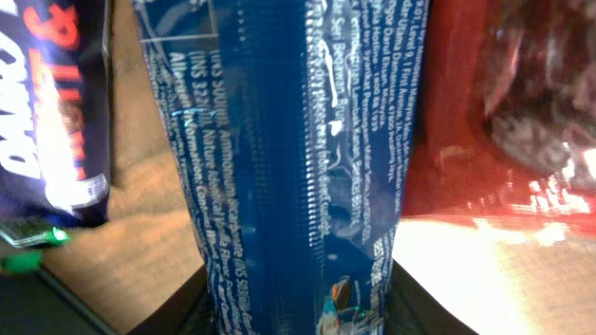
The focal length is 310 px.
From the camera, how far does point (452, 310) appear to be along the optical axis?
0.353 feet

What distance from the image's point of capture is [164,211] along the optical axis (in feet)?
0.35

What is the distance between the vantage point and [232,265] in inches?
2.51

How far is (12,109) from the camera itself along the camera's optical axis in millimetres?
73

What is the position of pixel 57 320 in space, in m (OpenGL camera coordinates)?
(-0.105, -0.067, -0.132)

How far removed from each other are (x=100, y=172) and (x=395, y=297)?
8.9 centimetres

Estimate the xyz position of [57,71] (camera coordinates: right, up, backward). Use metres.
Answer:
(-0.056, 0.022, -0.071)

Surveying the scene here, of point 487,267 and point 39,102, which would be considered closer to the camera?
point 39,102

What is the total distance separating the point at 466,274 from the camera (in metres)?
0.10

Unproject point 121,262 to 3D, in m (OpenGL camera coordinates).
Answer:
(-0.071, -0.038, -0.122)

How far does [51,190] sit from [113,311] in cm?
8.0

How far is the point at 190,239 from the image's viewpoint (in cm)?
11.0

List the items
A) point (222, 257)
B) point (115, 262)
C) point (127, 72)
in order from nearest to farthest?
point (222, 257) < point (127, 72) < point (115, 262)

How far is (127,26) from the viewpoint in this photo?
79mm

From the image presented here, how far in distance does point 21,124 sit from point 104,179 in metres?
0.03

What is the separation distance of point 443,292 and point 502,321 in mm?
24

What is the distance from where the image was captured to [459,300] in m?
0.10

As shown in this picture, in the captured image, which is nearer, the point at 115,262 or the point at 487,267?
the point at 487,267

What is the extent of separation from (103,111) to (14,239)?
0.06 metres

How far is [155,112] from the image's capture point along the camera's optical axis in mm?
89

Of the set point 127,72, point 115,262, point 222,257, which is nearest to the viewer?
point 222,257

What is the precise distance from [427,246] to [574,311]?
5.3 cm
